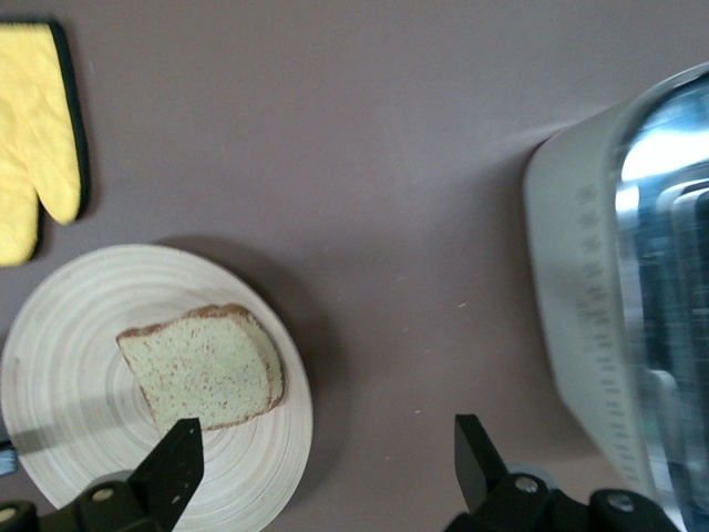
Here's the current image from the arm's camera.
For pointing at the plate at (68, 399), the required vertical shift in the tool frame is down.
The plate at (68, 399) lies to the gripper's left.
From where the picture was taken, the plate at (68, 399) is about 16.3 inches away.
